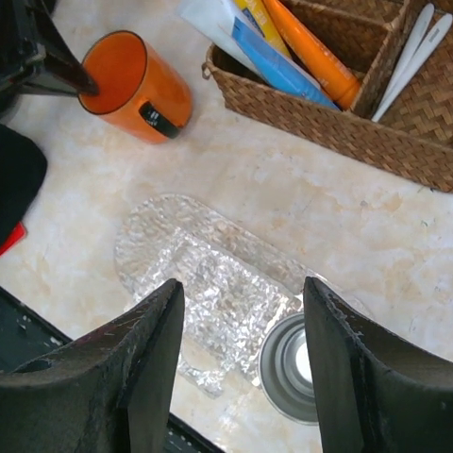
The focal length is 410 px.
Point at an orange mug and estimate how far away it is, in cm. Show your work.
Pixel: (141, 103)
Opposite edges: (85, 58), (190, 116)
Size in the image = √((190 - 85)² + (116 - 58)²) = 120 px
Actual size ≈ 11.8 cm
Distance from the camera = focal length · actual size / size in the image = 410 · 11.8 / 120 = 40.3 cm
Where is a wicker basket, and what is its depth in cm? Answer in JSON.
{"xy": [427, 142], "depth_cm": 32.0}
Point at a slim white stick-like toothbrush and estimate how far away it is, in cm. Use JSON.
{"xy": [435, 35], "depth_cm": 41.7}
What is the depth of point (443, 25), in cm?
41.9
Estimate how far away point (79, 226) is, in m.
0.46
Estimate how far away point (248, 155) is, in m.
0.44
